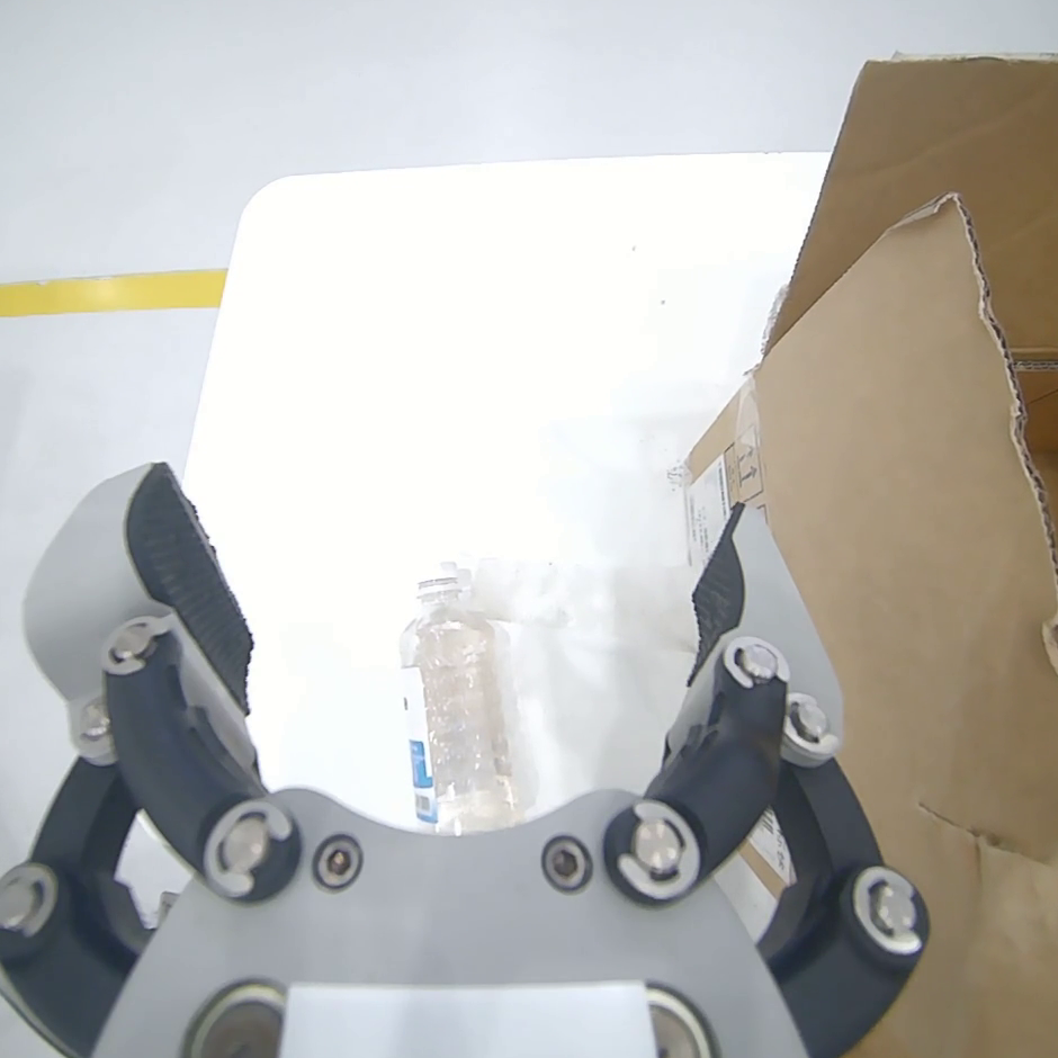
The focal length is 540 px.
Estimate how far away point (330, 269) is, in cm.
48.1
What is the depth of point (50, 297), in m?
1.326
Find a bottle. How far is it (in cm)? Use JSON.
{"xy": [459, 744], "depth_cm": 37.4}
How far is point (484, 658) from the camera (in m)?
0.385
